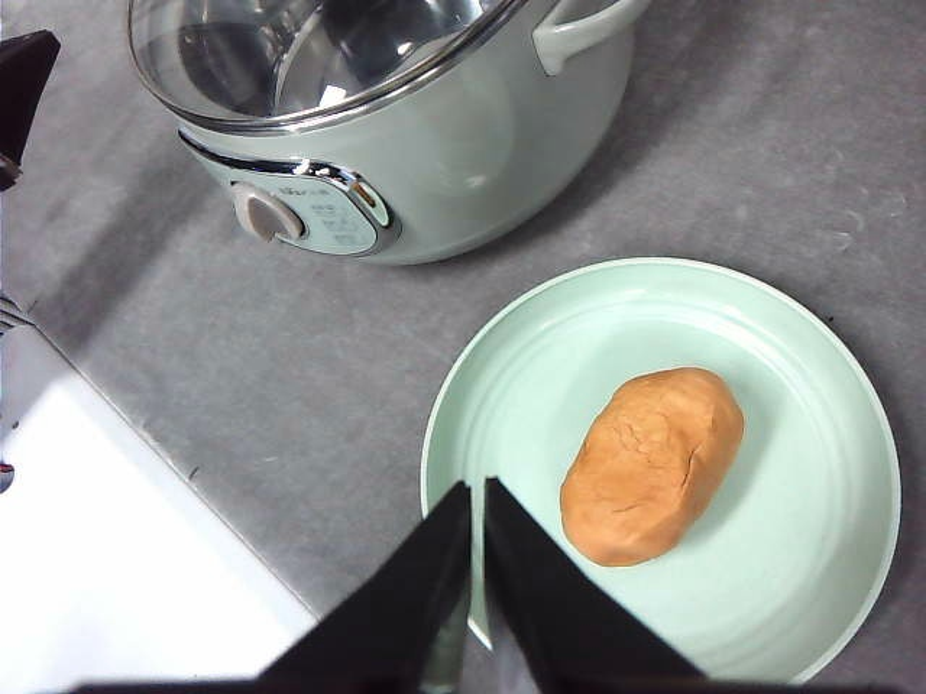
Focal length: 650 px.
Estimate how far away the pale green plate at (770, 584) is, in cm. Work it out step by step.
Real size ≈ 19.5 cm
Opposite edges: (480, 331), (887, 565)
Apparent size = √((887 - 480)² + (565 - 331)²) = 469 px
Distance = focal length · real size / apparent size = 650 · 19.5 / 469 = 27.0 cm
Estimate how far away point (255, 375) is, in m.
0.402
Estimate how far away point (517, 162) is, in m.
0.312
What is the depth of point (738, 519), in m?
0.283
